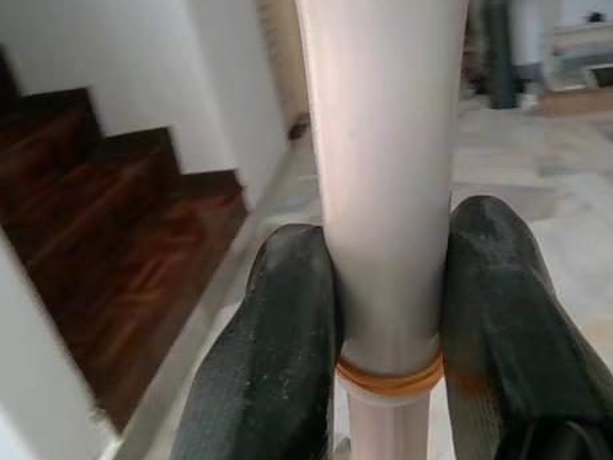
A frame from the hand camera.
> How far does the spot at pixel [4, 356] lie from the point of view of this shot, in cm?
84.4 cm
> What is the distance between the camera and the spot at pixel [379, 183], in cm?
7.5 cm
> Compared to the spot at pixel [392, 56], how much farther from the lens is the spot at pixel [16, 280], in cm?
80.1 cm
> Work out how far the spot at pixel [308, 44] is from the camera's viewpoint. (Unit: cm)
7.6 cm
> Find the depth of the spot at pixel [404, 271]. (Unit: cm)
8.3 cm
